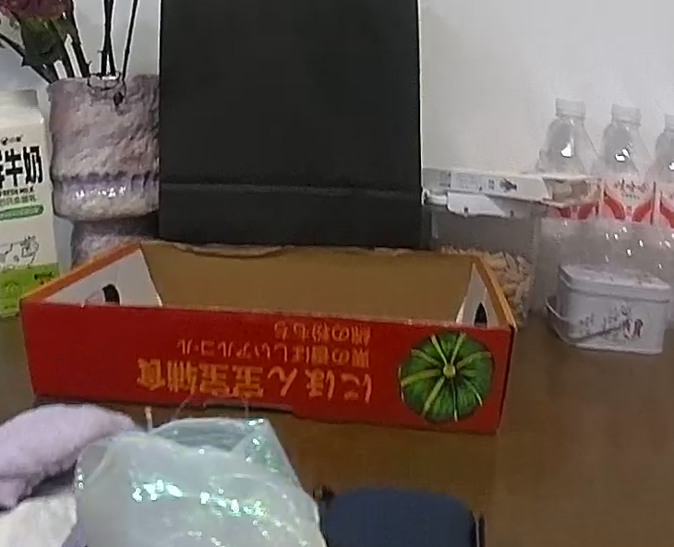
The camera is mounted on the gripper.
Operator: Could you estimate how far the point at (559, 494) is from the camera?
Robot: Roughly 13.9in.
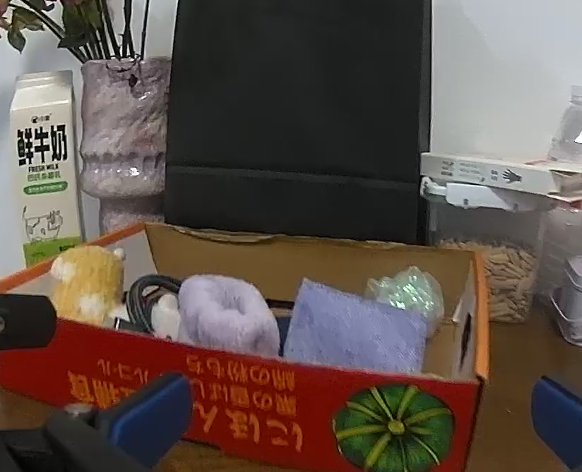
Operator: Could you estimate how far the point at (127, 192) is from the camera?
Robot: Roughly 21.1in.
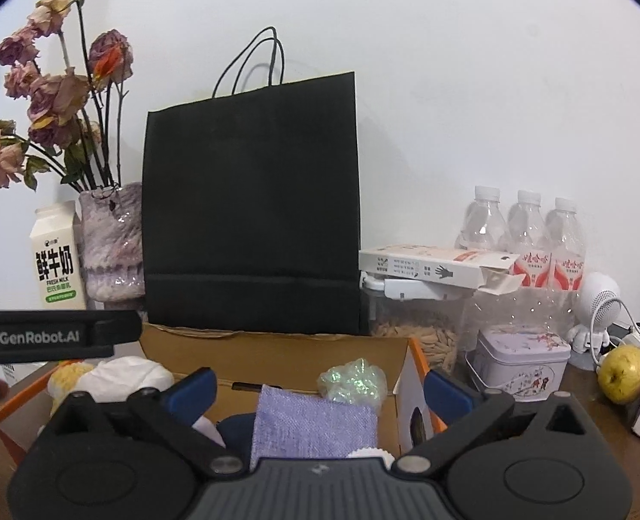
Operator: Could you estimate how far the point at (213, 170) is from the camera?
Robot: Roughly 12.3in.
